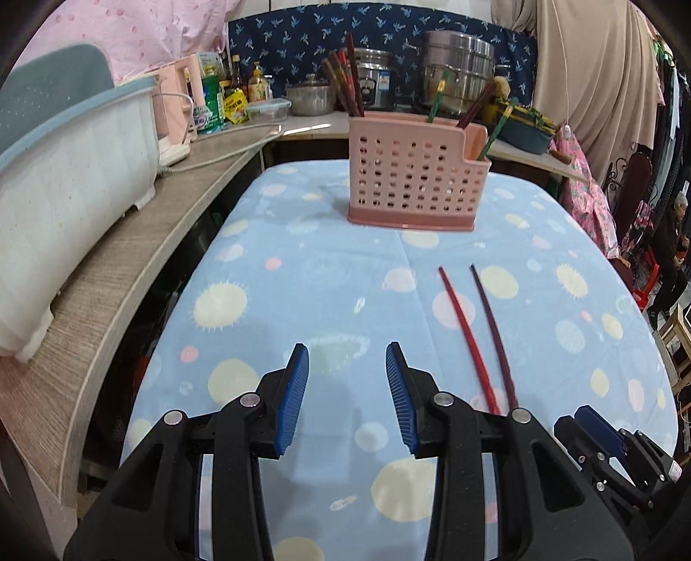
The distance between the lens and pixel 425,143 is 27 cm.
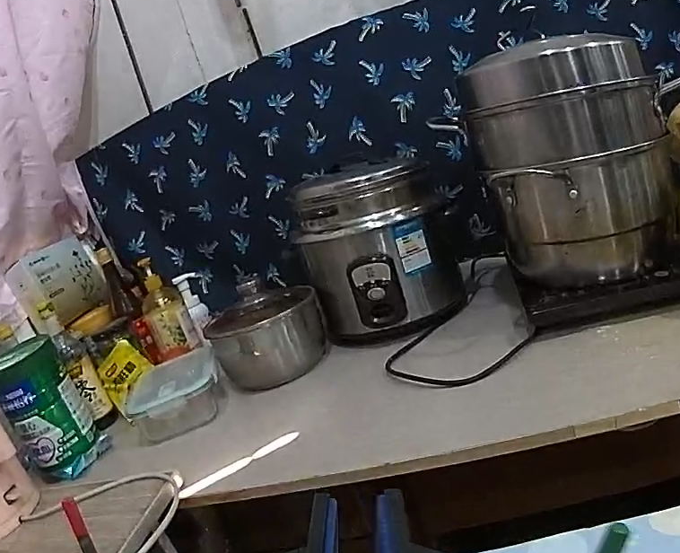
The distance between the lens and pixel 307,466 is 58 cm.
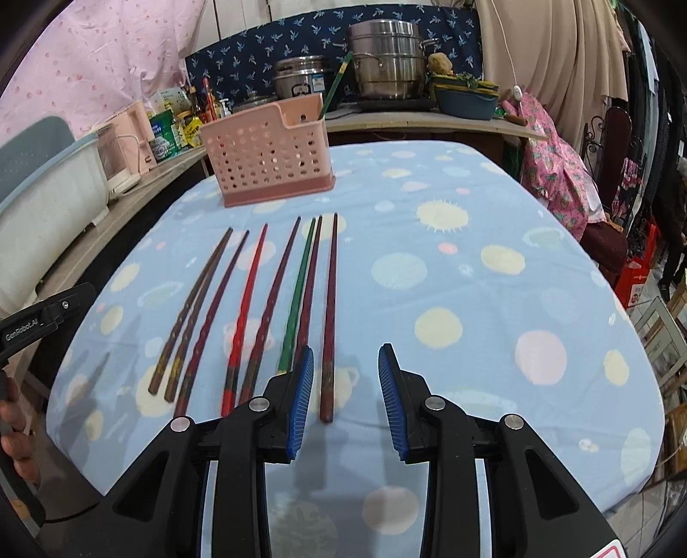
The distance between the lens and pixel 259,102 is 77 cm.
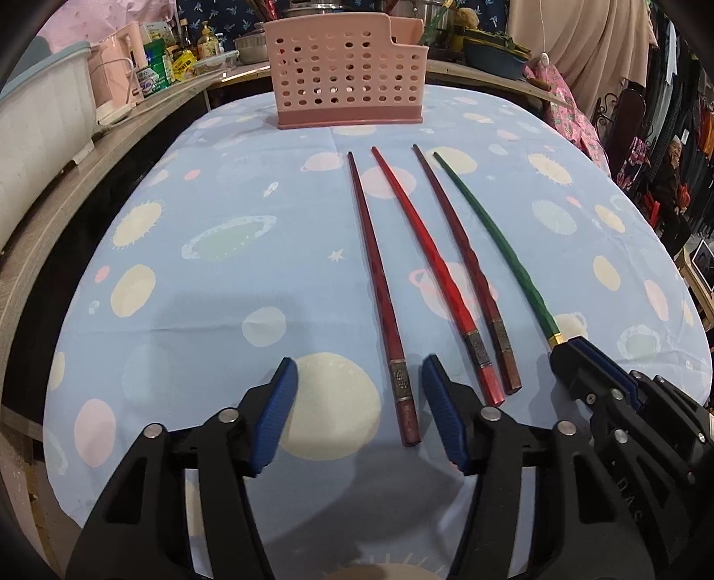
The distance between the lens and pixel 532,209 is 20 cm.
